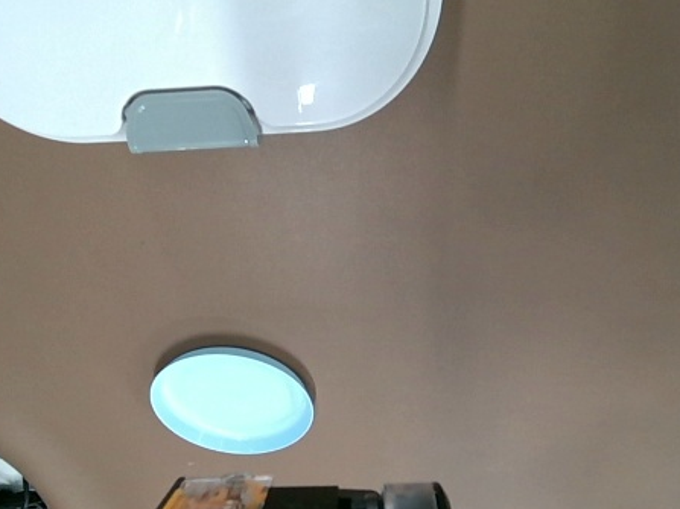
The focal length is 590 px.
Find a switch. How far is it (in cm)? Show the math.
Position in the image: (195, 122)
Endpoints: (125, 123), (254, 116)
Apparent size = sqrt((254 - 125)^2 + (123 - 116)^2) = 129 px
Physical size ≈ 6.2 cm
Depth = focal length * physical size / apparent size = 590 * 6.2 / 129 = 28.4 cm
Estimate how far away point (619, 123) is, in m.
0.44
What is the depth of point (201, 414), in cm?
70.4
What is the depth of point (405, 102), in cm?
43.1
